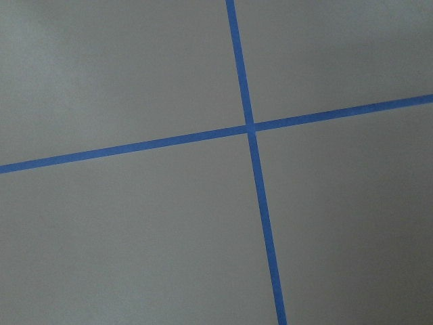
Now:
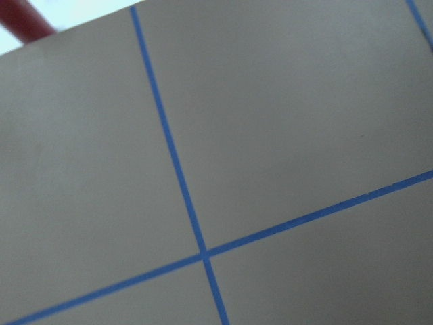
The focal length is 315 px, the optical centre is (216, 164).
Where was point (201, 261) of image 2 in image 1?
[246, 134]
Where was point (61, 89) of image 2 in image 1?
out of view
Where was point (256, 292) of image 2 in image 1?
[299, 177]
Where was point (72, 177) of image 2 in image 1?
[110, 16]
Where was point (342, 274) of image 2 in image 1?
[399, 174]
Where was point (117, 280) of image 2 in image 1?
[147, 139]
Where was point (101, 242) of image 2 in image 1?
[135, 96]
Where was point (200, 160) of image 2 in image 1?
[263, 20]
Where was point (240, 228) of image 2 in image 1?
[296, 106]
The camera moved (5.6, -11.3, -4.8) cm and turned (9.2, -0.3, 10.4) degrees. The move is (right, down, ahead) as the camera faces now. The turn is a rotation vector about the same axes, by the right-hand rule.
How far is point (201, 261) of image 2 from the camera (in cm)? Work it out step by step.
Match in image 1: (246, 134)
Lens distortion: small
With the camera's turn undone = (246, 134) rotated by (-9.2, 0.3, -10.4) degrees = (246, 179)
Shift in y = 179 − 261 = -82 px
Pixels from centre = 179 − 164 = 15 px
Depth = (focal length × move down − pixels from centre × move ahead) / shift = (315 × (-11.3) − 15 × (-4.8)) / (-82) = (-3559.5 − (-72)) / (-82) = -3487.5 / (-82) = 42.5 cm
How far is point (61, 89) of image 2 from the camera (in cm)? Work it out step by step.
Match in image 1: out of view, so can't triangulate
Estimated depth ≈ 49.4 cm
